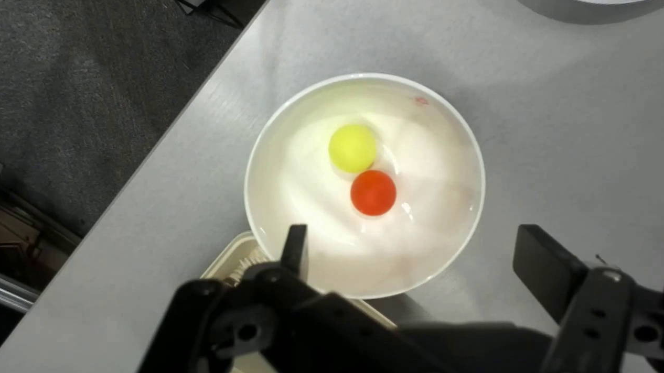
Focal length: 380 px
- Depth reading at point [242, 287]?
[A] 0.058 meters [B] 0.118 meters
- B
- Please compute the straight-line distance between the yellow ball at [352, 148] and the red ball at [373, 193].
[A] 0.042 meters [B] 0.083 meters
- A
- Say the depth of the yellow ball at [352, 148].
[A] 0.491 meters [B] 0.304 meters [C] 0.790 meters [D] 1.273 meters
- B
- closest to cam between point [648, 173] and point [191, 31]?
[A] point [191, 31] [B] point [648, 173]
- B
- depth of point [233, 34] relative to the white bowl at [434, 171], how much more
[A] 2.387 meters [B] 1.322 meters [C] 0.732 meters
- C
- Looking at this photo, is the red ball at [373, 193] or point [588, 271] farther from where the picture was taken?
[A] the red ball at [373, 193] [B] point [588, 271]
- A
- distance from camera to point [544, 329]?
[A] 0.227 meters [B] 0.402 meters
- B
